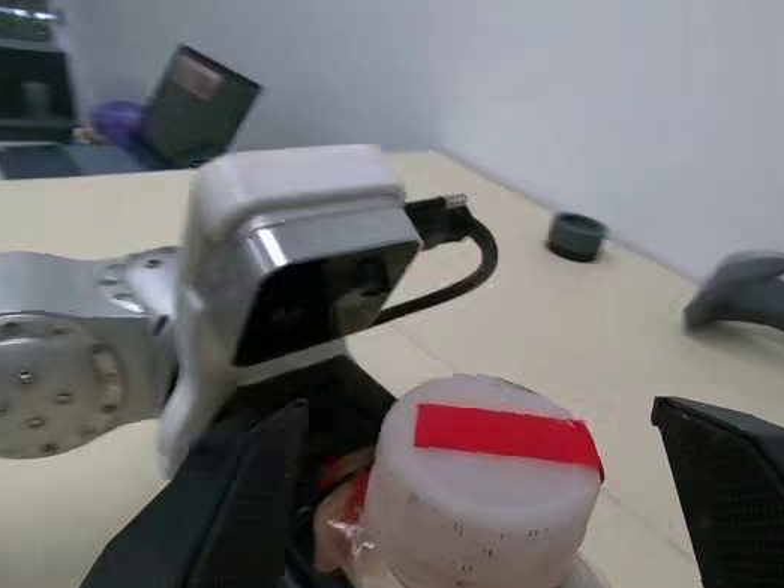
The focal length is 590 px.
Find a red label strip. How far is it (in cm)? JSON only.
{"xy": [444, 426], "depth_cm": 11.0}
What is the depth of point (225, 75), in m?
1.047
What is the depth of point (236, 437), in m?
0.079
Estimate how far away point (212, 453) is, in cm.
7.5
